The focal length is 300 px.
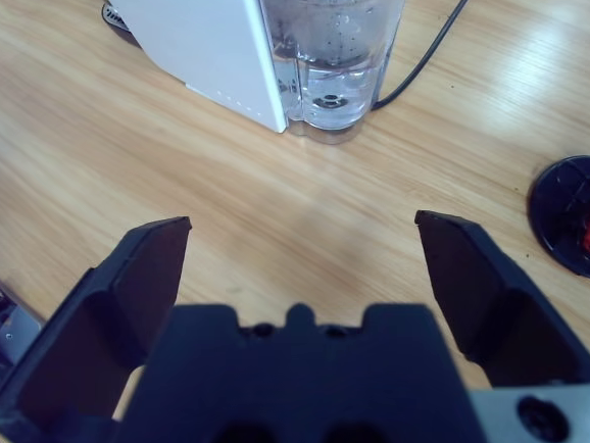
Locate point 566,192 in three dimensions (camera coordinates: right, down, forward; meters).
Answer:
(0.233, -0.025, 0.255)

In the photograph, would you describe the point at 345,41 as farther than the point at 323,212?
No

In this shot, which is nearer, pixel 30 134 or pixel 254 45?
pixel 254 45

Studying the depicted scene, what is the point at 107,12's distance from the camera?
1.138 feet

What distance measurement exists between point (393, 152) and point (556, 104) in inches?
6.55

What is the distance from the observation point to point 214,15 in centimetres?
20.4

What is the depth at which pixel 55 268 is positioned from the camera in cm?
29.1

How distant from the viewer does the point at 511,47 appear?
0.312 metres

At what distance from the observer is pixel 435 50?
31.7 cm

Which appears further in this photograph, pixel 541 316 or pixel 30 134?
pixel 30 134

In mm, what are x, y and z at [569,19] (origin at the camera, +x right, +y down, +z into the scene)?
(295, -217, 315)

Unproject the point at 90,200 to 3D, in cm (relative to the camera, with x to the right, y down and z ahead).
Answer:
(-20.6, -2.1, 30.9)

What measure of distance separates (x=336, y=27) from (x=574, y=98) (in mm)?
273

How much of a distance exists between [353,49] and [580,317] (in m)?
0.273

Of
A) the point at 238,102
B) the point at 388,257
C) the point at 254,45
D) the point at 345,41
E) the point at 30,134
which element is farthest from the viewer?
the point at 30,134

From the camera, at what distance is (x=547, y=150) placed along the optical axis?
0.911 feet

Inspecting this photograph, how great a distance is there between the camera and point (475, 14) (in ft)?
1.077

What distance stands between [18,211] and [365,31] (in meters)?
0.368

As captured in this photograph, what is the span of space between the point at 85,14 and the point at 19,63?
10.1 centimetres

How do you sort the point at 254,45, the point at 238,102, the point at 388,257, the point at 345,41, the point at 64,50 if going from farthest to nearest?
the point at 64,50 → the point at 238,102 → the point at 388,257 → the point at 254,45 → the point at 345,41

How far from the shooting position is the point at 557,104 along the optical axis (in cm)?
28.9

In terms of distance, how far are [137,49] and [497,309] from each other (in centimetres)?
43.1

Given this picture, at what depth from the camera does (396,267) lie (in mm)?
261
